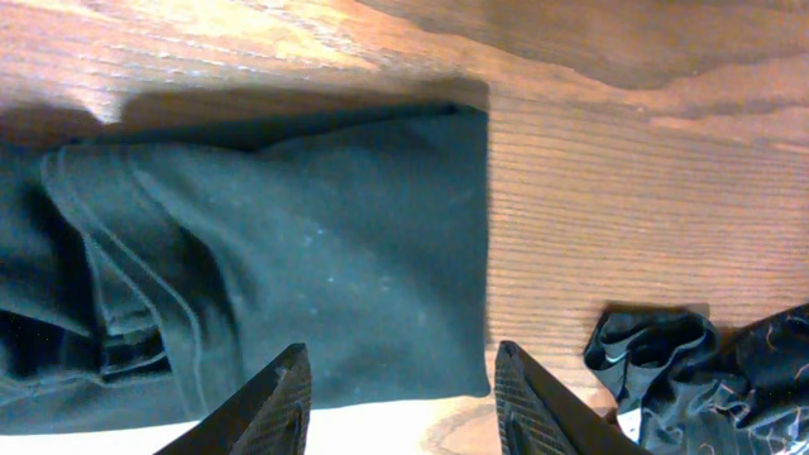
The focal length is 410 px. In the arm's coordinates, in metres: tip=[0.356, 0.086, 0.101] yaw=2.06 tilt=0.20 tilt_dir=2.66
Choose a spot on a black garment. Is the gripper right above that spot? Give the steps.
Black garment: pixel (215, 244)
Going straight down, the gripper lands at: (365, 231)
Gap right in the image ~ -0.069 m
Gap up in the image ~ -0.004 m
Image right, in the arm's axes = (cos(yaw), sin(yaw)) = (cos(2.06), sin(2.06)) = (-0.470, 0.883)
Image up, in the arm's axes = (-sin(yaw), cos(yaw)) = (-0.883, -0.470)
Move = gap right * image right + gap up * image up = -0.069 * (-0.470, 0.883) + (-0.004) * (-0.883, -0.470) = (0.036, -0.059) m
Goal = tip + move = (0.356, 0.086) + (0.036, -0.059) = (0.392, 0.027) m
Length of the move = sqrt(0.036**2 + (-0.059)**2) = 0.069 m
Lined up (within 0.02 m)? 0.069 >= 0.02, so no
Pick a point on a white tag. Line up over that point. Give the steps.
White tag: pixel (630, 417)
Going straight down, the gripper lands at: (365, 231)
Gap right in the image ~ 0.163 m
Gap up in the image ~ -0.133 m
Image right, in the arm's axes = (cos(yaw), sin(yaw)) = (cos(2.06), sin(2.06)) = (-0.470, 0.883)
Image up, in the arm's axes = (-sin(yaw), cos(yaw)) = (-0.883, -0.470)
Move = gap right * image right + gap up * image up = 0.163 * (-0.470, 0.883) + (-0.133) * (-0.883, -0.470) = (0.041, 0.206) m
Goal = tip + move = (0.356, 0.086) + (0.041, 0.206) = (0.397, 0.292) m
Length of the move = sqrt(0.041**2 + 0.206**2) = 0.210 m
Lined up to begin with (within 0.02 m)? 0.210 >= 0.02, so no
